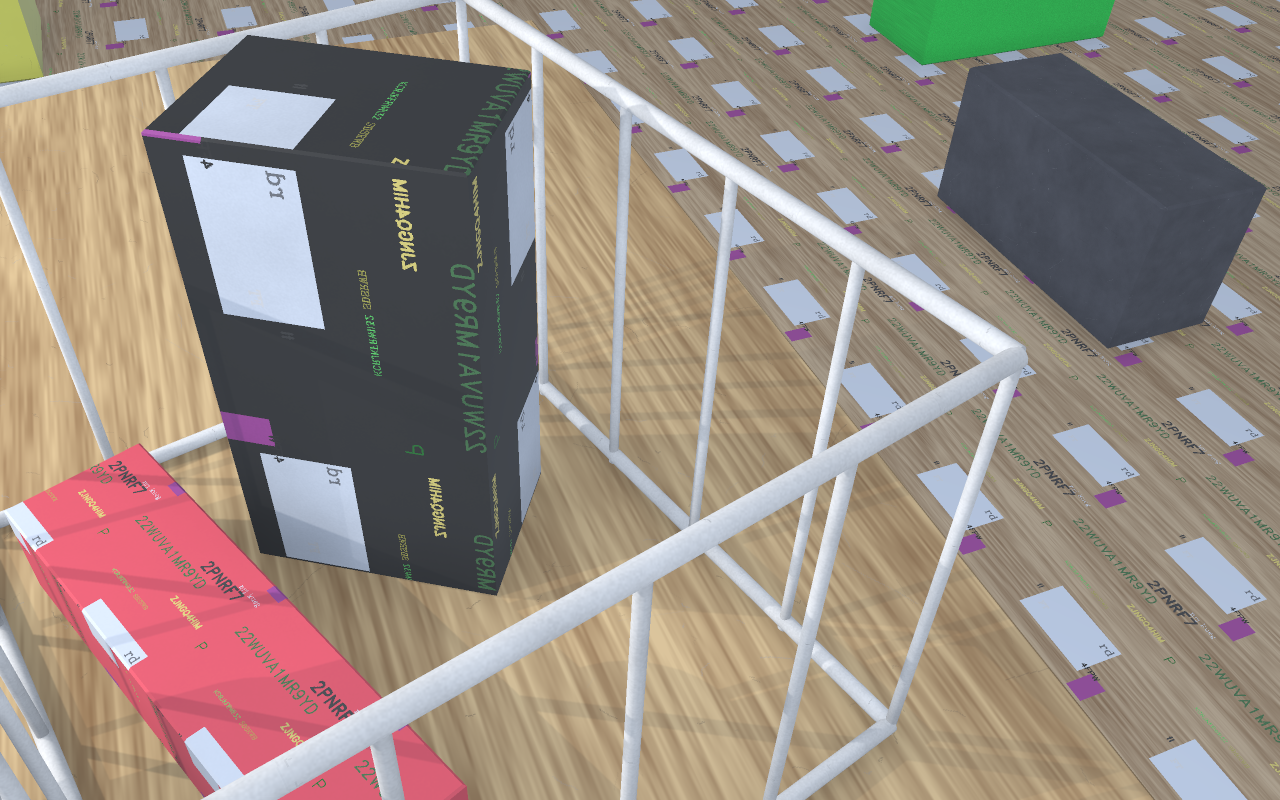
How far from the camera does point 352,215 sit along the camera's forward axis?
0.302m

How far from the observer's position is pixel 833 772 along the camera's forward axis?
1.148ft

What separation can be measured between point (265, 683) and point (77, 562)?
8.2cm

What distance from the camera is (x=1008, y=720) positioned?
0.373 meters

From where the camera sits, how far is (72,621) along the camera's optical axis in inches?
14.81

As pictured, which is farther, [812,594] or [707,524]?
[812,594]

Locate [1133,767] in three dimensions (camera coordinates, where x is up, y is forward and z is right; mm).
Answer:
(-372, 1129, 500)

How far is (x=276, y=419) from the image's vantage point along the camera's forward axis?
1.188 ft

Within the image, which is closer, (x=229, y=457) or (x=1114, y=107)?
(x=229, y=457)

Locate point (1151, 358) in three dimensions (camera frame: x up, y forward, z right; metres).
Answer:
(0.061, 1.627, 0.747)

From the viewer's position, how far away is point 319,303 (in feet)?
1.068

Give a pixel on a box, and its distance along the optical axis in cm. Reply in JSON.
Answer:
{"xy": [364, 299], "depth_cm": 32.1}

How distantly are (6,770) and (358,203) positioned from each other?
6.23 inches

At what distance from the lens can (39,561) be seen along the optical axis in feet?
1.192

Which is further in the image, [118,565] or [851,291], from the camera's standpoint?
[118,565]

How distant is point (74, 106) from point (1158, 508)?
4.176ft

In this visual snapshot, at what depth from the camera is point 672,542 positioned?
211 millimetres
